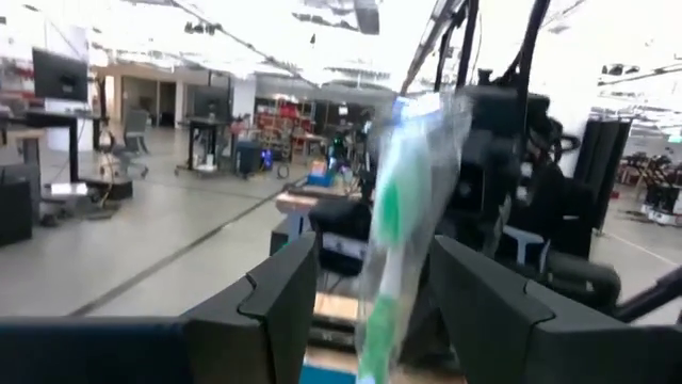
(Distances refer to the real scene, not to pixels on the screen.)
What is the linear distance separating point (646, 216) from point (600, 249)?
7.059ft

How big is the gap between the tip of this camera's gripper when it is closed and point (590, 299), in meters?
0.136

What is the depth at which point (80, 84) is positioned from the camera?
11.619 ft

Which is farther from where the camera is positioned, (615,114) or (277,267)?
(615,114)

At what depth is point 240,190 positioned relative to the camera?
17.364 feet

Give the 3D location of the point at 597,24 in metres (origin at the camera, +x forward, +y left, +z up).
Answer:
(4.420, -3.289, 2.215)

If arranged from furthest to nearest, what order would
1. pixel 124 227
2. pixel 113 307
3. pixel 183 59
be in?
1. pixel 183 59
2. pixel 124 227
3. pixel 113 307

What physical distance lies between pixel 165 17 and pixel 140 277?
4.487m

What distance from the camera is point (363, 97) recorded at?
5.588m

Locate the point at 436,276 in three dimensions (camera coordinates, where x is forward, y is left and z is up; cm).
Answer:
(9.9, -2.7, -2.3)

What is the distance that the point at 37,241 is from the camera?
2.902 meters

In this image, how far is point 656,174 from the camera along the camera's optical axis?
5.058m

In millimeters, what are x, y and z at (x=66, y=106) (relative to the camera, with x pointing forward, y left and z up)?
(3686, 2989, 961)

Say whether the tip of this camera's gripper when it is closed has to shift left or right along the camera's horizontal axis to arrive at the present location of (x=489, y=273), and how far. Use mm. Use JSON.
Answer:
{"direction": "right", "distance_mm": 23}

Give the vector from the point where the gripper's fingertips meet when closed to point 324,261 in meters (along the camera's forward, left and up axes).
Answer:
(0.159, 0.025, -0.033)

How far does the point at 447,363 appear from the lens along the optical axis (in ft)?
1.844

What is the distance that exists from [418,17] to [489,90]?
16.518ft

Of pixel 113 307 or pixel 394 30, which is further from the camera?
pixel 394 30

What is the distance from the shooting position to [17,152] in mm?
3071

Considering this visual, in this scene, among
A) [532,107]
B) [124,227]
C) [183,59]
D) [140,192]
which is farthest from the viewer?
[183,59]

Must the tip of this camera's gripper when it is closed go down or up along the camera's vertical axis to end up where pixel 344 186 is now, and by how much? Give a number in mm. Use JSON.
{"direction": "up", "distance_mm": 76}

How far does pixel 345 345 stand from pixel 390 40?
5.422 metres

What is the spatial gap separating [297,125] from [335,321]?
5.333 meters

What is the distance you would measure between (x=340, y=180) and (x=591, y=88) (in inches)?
174.01

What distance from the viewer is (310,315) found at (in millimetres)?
98

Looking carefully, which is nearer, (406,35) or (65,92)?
(65,92)

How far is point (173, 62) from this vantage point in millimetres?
5475
